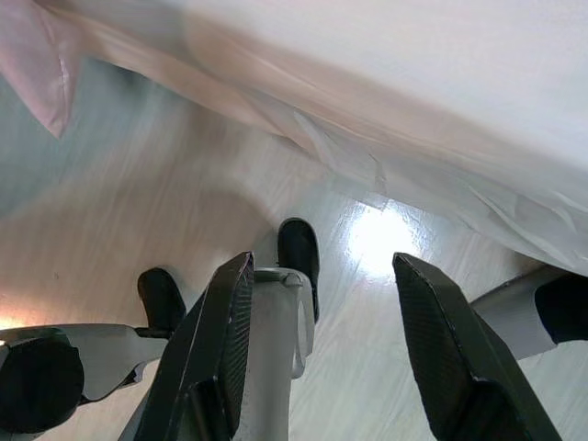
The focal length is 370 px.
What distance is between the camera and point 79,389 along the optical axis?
1.263 feet

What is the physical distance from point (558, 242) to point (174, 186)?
56.6 cm

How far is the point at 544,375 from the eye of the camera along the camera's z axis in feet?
2.251

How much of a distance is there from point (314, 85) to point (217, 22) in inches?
2.77

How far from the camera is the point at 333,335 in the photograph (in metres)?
0.696

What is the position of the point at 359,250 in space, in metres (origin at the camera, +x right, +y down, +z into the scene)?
(0.119, 0.062, 0.678)

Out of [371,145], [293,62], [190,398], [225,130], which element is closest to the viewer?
[190,398]

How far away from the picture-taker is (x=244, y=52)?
0.237 meters

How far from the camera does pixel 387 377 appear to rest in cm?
68.4

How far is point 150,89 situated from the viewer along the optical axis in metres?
0.654

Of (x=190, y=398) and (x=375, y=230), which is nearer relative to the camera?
(x=190, y=398)

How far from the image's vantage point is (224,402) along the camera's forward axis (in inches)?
2.78

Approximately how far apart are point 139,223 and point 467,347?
681mm

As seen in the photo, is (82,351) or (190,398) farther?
(82,351)

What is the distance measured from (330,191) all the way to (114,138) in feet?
1.304

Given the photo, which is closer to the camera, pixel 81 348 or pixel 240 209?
pixel 81 348

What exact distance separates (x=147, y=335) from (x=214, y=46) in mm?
441

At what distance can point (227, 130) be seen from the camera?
65.1cm

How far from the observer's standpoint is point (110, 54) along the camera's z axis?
0.327m

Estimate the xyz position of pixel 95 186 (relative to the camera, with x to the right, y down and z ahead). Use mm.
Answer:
(-364, -55, 677)

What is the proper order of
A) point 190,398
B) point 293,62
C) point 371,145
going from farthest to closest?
point 371,145, point 293,62, point 190,398

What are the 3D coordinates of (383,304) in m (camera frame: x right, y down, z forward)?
(0.164, 0.162, 0.683)

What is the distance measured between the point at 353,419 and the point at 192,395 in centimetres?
72.8
